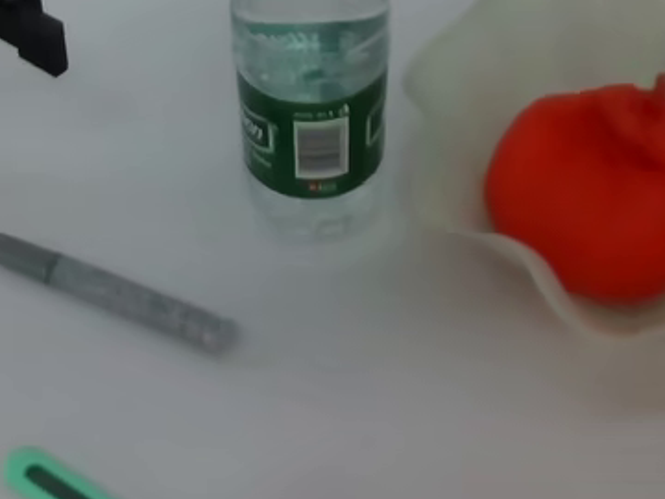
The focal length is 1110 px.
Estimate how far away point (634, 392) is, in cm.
41.7
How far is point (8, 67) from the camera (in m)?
0.58
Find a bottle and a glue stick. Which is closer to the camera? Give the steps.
Bottle: at (313, 45), depth ≈ 40.6 cm
Glue stick: at (109, 294), depth ≈ 45.1 cm
Compare the depths: 40.6 < 45.1
Closer to the camera: bottle
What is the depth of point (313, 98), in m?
0.42
